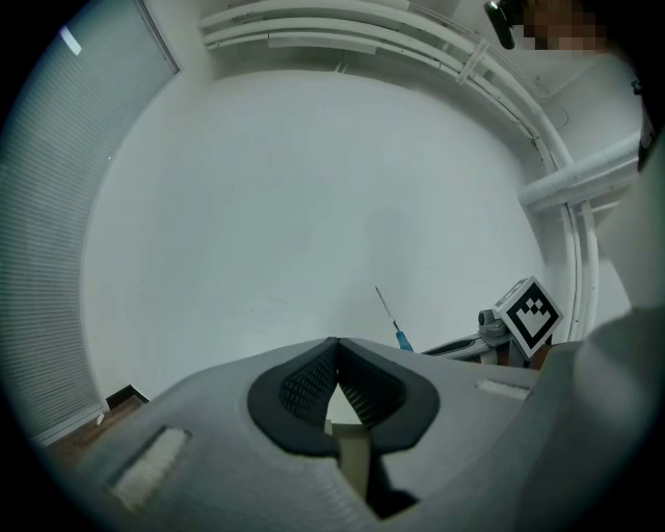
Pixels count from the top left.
Operator: Estimate the distance from the camera to the scissors near 396,324. I need it in centimeters. Use a full sentence.
Robot: Looking through the camera, the scissors near 396,324 are about 58.5 cm away.
Operator: What's the depth to pixel 277,216? I need it in centimeters. Tell me briefly.
Robot: Pixel 277,216 lies at roughly 58.6 cm from the camera.
Operator: How far back from the lens is pixel 369,228? I need it in centimeters. Tell me briefly.
Robot: The image puts pixel 369,228 at a depth of 61.0 cm.
Operator: So how far away from us is pixel 244,206 in this picture? I need it in centimeters. Tell me briefly.
Robot: In camera coordinates, pixel 244,206 has a depth of 57.8 cm.
Operator: If I'm looking through this camera, how far away is pixel 311,143? I need it in centimeters. Tell me briefly.
Robot: The camera's distance to pixel 311,143 comes out to 62.3 cm.
Operator: Taking 90 cm as the threshold, is pixel 273,255 beyond it from the camera?
Robot: Nope
